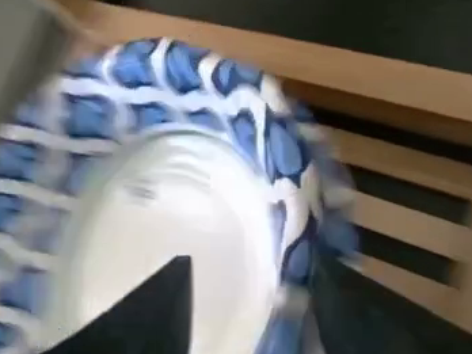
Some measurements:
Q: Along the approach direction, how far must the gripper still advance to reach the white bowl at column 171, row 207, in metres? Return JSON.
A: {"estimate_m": 0.098}
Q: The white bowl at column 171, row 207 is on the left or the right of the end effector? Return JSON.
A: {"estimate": "left"}
